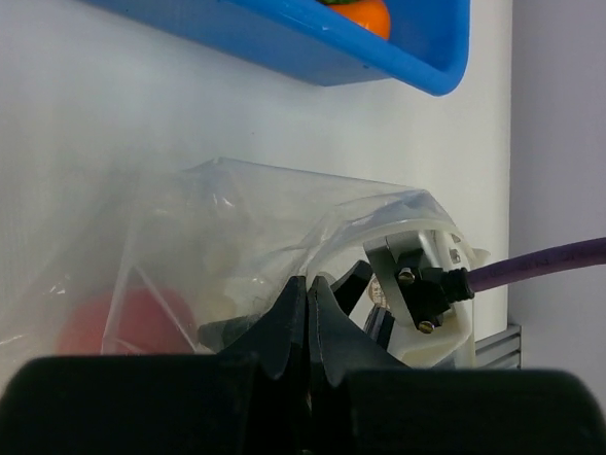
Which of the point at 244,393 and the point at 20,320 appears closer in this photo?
the point at 244,393

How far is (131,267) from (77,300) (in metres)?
0.037

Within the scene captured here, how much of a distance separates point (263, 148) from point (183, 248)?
0.353ft

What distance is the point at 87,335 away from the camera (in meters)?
0.251

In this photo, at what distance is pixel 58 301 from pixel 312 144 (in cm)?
24.0

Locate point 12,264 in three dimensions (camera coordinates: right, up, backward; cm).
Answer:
(-16.5, -2.1, -22.6)

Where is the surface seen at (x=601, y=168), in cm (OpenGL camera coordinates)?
(45.6, 9.1, -60.7)

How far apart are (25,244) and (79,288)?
1.57 inches

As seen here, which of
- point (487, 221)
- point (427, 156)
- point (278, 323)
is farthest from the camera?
point (487, 221)

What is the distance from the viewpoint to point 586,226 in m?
0.620

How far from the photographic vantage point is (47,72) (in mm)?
237

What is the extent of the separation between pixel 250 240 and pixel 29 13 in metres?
0.205

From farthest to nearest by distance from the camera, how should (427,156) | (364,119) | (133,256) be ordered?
(427,156) > (364,119) > (133,256)

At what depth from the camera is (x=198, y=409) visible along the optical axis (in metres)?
0.032

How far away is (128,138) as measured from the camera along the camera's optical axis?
0.876 ft

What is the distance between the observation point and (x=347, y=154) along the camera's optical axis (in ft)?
1.337

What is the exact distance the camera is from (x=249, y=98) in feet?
1.083

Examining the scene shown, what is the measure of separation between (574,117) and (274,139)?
0.548 m

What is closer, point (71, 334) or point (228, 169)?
point (71, 334)

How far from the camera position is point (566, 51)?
0.644 metres

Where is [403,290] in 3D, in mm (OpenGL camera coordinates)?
(37, -23, -147)

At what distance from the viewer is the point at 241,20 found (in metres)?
0.238
